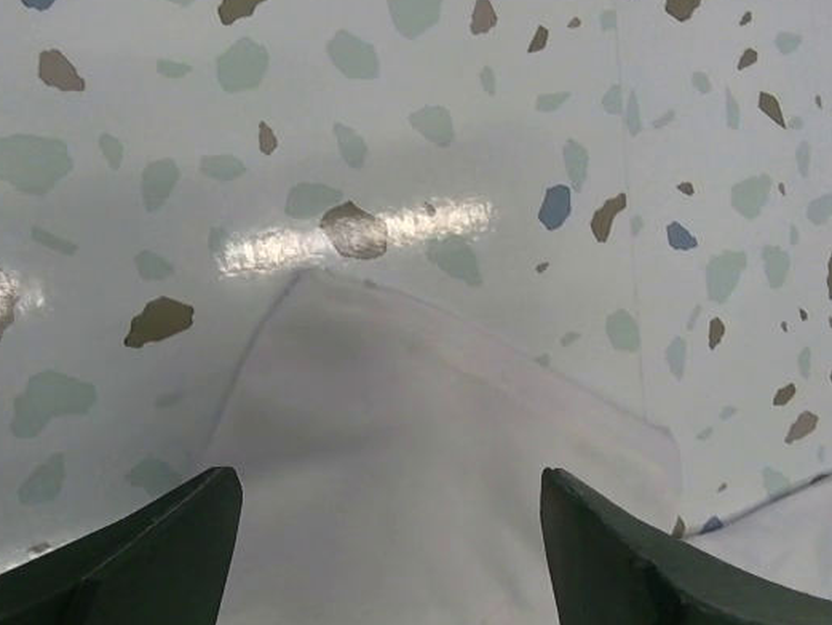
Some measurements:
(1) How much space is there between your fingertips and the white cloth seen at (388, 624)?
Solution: The gap is 3.5 in.
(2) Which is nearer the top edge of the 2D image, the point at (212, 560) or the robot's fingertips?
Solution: The robot's fingertips are nearer the top of the 2D image than the point at (212, 560).
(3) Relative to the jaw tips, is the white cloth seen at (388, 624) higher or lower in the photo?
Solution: The white cloth seen at (388, 624) is lower in the photo.
